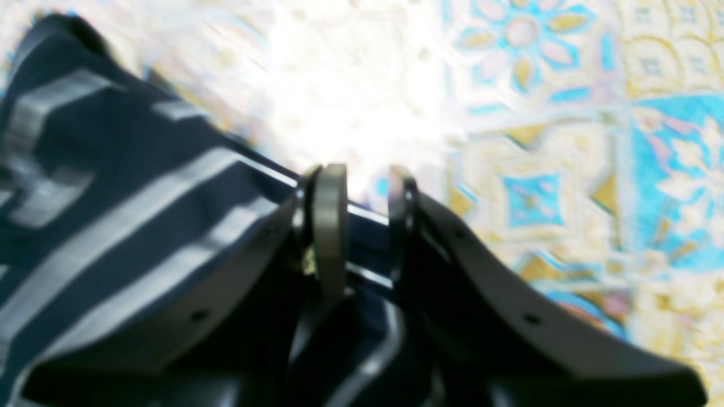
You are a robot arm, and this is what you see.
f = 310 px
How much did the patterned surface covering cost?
The photo can't show that.
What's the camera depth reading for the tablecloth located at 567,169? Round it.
About 6 inches
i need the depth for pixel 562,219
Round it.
About 6 inches
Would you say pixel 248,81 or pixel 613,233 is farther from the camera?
Pixel 248,81
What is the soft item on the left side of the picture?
A dark striped cloth or garment.
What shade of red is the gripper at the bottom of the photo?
It isn't red; it's black.
